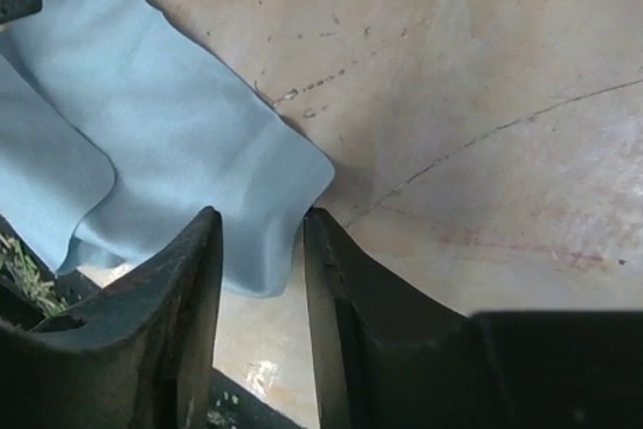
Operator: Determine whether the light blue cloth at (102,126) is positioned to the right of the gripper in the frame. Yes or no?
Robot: No
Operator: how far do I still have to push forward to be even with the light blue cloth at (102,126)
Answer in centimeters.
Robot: 4.3 cm
